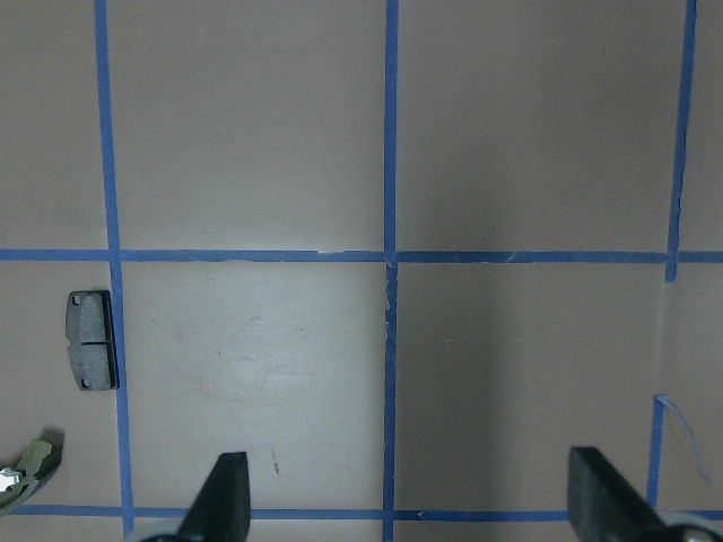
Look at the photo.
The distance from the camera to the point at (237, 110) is 43.7 cm.
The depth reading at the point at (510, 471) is 47.6 cm.
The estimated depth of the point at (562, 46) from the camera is 42.9 cm.
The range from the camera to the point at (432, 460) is 47.5 cm.
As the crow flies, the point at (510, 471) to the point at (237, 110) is 39.8 cm.
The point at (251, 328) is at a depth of 46.1 cm.
